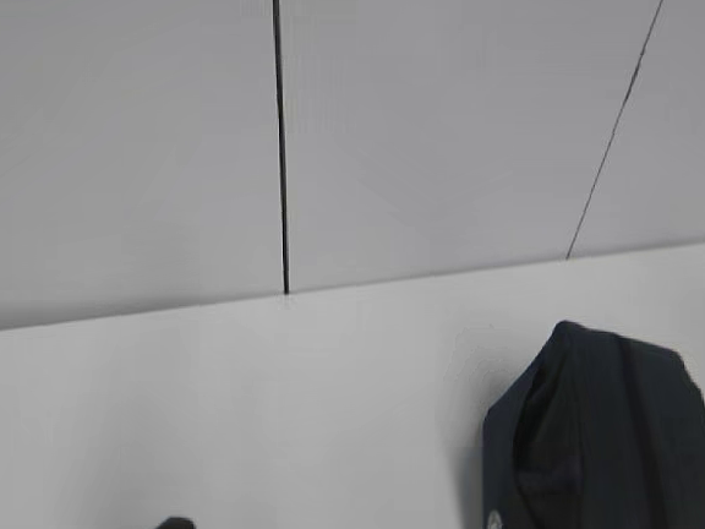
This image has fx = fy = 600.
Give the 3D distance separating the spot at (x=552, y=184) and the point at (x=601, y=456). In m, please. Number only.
0.399
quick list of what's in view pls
dark fabric item, white surface, grey panels, small black tip at the bottom edge
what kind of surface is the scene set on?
A plain, smooth white surface that meets pale panels at the back.
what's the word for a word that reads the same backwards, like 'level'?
palindrome
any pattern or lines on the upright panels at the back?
They're plain pale grey, split by two thin dark seams.
